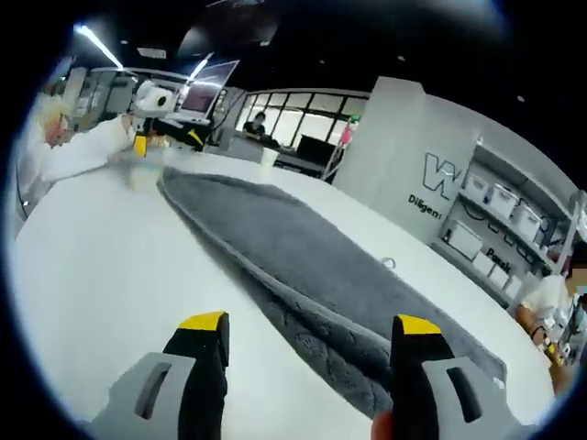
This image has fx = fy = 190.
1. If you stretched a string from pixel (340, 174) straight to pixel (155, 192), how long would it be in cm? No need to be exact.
280cm.
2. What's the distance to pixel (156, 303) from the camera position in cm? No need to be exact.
11cm.
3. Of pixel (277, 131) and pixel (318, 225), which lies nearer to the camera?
Pixel (318, 225).
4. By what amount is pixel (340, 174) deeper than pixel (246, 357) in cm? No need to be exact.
272cm.
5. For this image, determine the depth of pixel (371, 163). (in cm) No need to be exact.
255cm.
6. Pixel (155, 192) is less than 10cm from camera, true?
No.
